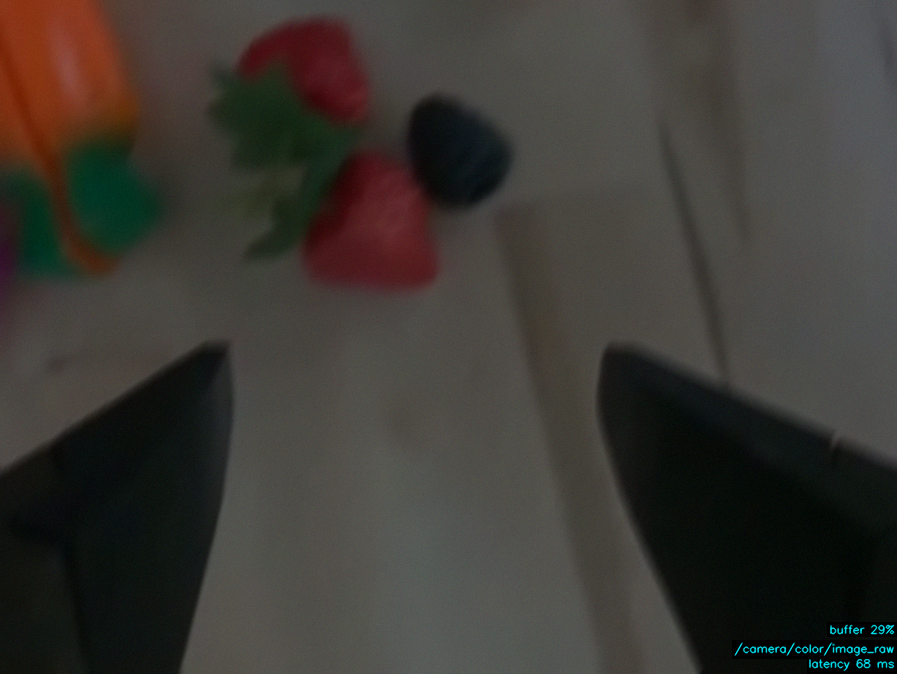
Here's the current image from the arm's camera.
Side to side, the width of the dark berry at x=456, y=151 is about 2.6 cm.
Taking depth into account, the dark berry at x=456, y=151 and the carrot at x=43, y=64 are 9.4 cm apart.
